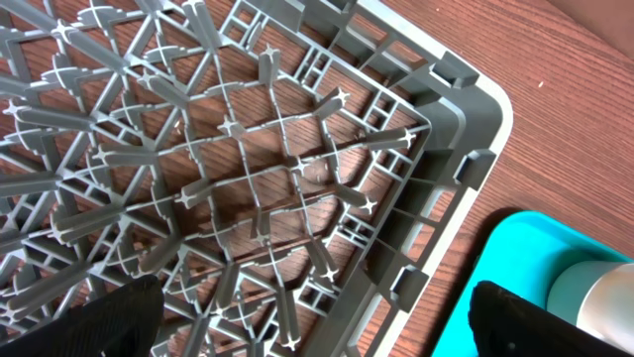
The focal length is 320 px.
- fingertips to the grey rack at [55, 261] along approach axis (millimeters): 132
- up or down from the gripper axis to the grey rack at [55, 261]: down
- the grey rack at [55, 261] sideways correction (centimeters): left: 21.3
